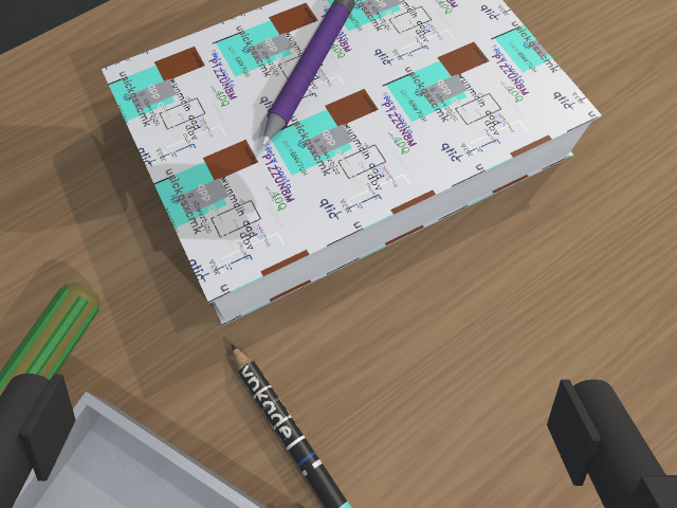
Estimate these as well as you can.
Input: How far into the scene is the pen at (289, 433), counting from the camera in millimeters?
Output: Approx. 230 mm
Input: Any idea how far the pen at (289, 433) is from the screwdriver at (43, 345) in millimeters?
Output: Approx. 107 mm
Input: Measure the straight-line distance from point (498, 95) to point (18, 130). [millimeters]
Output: Approx. 242 mm
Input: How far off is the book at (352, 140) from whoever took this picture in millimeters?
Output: Approx. 256 mm
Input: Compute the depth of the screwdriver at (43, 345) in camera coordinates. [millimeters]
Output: Approx. 233 mm
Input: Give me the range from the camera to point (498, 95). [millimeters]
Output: Approx. 267 mm
